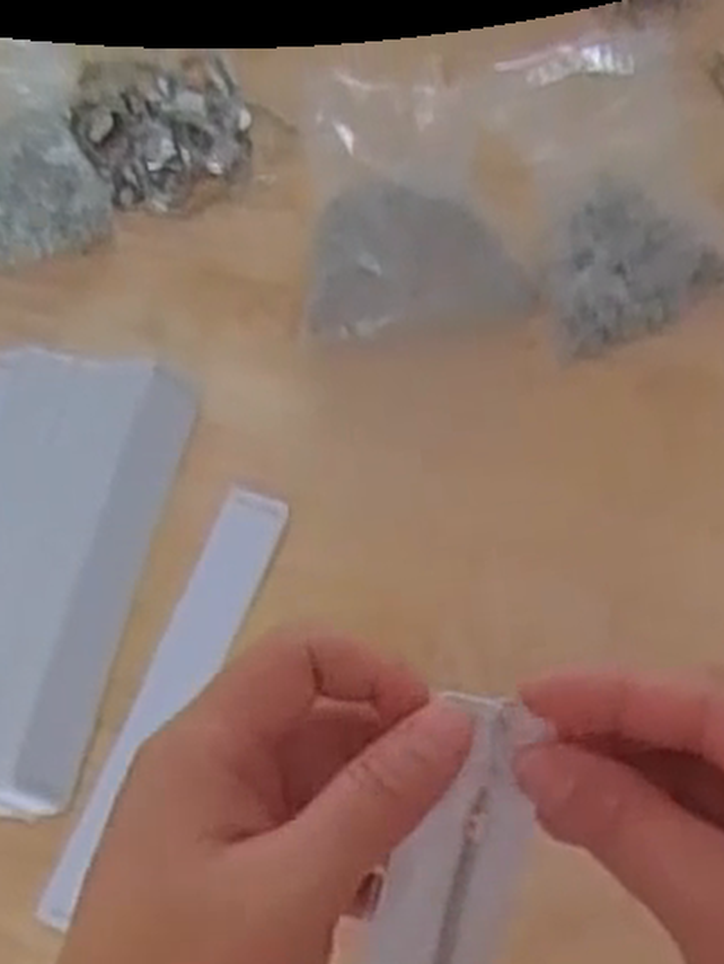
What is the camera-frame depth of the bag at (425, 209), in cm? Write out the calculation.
Opposite edges: (346, 72), (346, 339)
Actual span across the view: about 12.9 cm
Apparent span = 339 - 72 = 267 px
Focal length: about 1410 px
Depth = focal length * actual span / apparent span = 1410 * 12.9 / 267 = 68.1 cm
